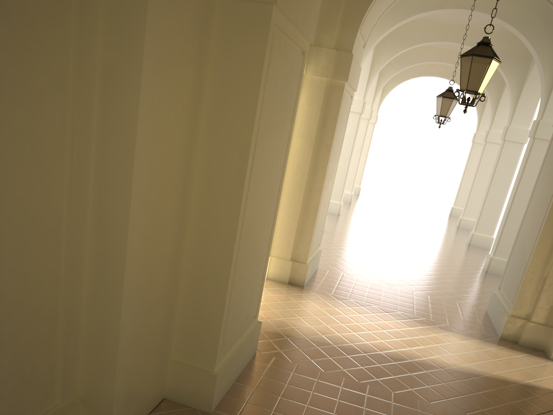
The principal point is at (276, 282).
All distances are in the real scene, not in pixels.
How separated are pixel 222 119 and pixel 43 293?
1.94 m

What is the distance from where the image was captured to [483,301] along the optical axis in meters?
10.1

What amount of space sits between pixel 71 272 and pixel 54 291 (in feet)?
0.55

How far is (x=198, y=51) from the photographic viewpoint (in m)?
3.54

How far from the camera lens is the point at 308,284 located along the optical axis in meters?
8.97

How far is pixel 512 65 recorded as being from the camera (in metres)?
14.8

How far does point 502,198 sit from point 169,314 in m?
14.6

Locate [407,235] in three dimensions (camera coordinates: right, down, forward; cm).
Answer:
(440, -158, 1589)

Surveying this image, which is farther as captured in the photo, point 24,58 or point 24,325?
point 24,325

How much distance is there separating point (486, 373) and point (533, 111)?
462 inches

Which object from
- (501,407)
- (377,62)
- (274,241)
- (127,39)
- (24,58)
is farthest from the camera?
(377,62)

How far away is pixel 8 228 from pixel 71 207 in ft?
1.59

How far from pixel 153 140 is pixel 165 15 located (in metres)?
0.77

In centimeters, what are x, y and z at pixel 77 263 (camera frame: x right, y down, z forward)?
(-138, -13, 328)

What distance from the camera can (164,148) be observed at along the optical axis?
11.2 feet

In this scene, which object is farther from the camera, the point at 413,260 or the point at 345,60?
the point at 413,260

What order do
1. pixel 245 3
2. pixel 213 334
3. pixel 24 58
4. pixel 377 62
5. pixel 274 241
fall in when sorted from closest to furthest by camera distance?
pixel 24 58, pixel 245 3, pixel 213 334, pixel 274 241, pixel 377 62

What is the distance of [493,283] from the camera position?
38.5ft

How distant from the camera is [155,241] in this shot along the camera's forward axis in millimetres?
3651

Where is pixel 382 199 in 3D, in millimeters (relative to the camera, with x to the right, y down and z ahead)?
(5582, -4409, 24878)

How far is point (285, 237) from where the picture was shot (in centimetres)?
858

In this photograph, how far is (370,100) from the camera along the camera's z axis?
19.6 m
